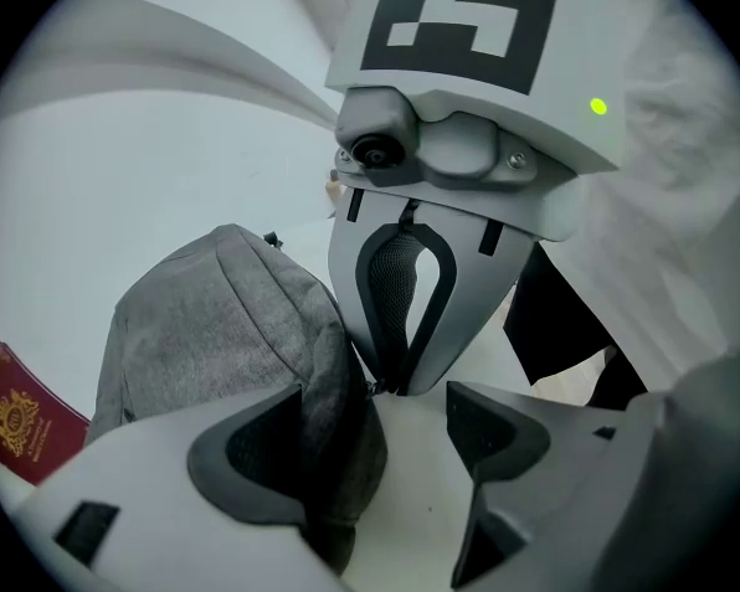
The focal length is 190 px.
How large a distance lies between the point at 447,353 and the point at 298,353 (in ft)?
0.317

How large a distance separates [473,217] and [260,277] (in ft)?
0.582

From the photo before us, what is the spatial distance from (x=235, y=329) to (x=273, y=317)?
34 millimetres

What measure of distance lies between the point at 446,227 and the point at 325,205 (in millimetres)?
1649

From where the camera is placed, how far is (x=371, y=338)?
0.368 ft

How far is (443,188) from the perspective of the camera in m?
0.077

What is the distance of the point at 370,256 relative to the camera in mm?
104

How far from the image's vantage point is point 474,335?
91mm

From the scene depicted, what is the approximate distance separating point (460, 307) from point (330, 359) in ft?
0.238

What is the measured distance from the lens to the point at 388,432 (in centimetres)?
10.1

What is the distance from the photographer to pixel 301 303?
150 mm

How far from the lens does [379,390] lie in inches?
4.53

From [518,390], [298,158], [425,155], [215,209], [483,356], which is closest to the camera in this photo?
[425,155]

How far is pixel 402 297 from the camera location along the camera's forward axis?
12.0 cm

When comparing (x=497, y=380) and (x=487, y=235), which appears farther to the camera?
(x=497, y=380)

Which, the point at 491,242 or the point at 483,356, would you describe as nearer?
the point at 491,242

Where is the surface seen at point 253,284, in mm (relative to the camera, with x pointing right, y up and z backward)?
(-107, 10, -159)

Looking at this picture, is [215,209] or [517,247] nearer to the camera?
[517,247]

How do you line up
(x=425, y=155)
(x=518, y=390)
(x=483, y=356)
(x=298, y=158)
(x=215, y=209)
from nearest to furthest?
(x=425, y=155) < (x=518, y=390) < (x=483, y=356) < (x=215, y=209) < (x=298, y=158)

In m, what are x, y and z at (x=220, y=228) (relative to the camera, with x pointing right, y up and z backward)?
(-0.226, 0.100, -0.233)

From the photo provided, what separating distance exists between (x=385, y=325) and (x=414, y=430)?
0.222ft

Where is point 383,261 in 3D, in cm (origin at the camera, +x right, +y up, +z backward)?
(0.8, 2.1, -10.9)

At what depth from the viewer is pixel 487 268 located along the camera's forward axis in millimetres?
80
